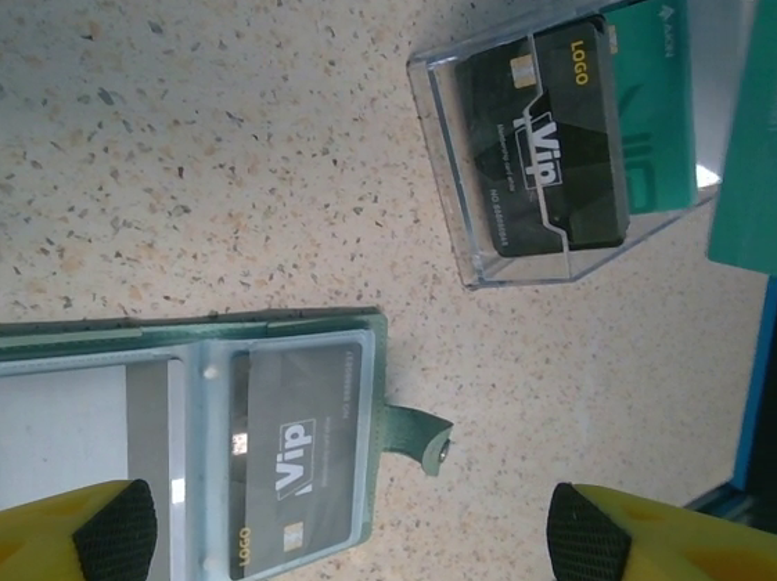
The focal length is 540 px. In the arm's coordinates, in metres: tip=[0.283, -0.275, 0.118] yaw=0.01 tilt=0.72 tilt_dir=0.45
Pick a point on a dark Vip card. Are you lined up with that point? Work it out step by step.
Dark Vip card: at (295, 458)
Going straight down, the gripper lands at: (160, 377)
Error right in the picture ≈ 0.048 m
Error up in the picture ≈ -0.040 m
Picture right, in the arm's axes = (cos(yaw), sin(yaw)) = (cos(0.01), sin(0.01)) = (1.000, 0.010)
Picture up, in the arm's axes = (-sin(yaw), cos(yaw)) = (-0.010, 1.000)
Move = error right * picture right + error up * picture up = 0.048 * (1.000, 0.010) + (-0.040) * (-0.010, 1.000) = (0.048, -0.040) m
New position = tip + move = (0.283, -0.275) + (0.048, -0.040) = (0.331, -0.315) m
Length of the move = sqrt(0.048^2 + (-0.040)^2) = 0.062 m
Lined up (within 0.02 m)? 0.062 >= 0.02, so no
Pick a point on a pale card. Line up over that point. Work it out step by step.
Pale card: at (74, 437)
Going straight down, the gripper lands at: (160, 377)
Error right in the picture ≈ -0.026 m
Error up in the picture ≈ -0.013 m
Picture right, in the arm's axes = (cos(yaw), sin(yaw)) = (cos(0.01), sin(0.01)) = (1.000, 0.010)
Picture up, in the arm's axes = (-sin(yaw), cos(yaw)) = (-0.010, 1.000)
Move = error right * picture right + error up * picture up = -0.026 * (1.000, 0.010) + (-0.013) * (-0.010, 1.000) = (-0.026, -0.013) m
New position = tip + move = (0.283, -0.275) + (-0.026, -0.013) = (0.257, -0.288) m
Length of the move = sqrt((-0.026)^2 + (-0.013)^2) = 0.029 m
Lined up to begin with (within 0.02 m)? 0.029 >= 0.02, so no
